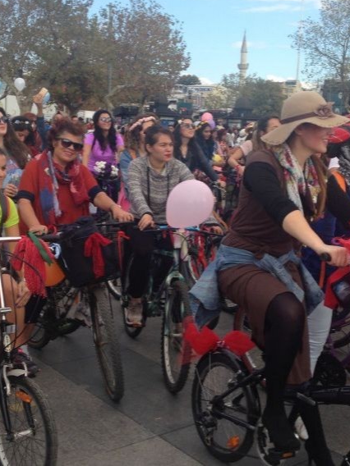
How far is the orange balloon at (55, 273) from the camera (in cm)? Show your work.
Opposite edges: (55, 260), (55, 286)
Physical span ≈ 18.2 cm
Apparent span = 286 − 260 = 26 px
Focal length ≈ 640 px
Distance from the camera = focal length × physical span / apparent span = 640 × 18.2 / 26 = 448.0 cm
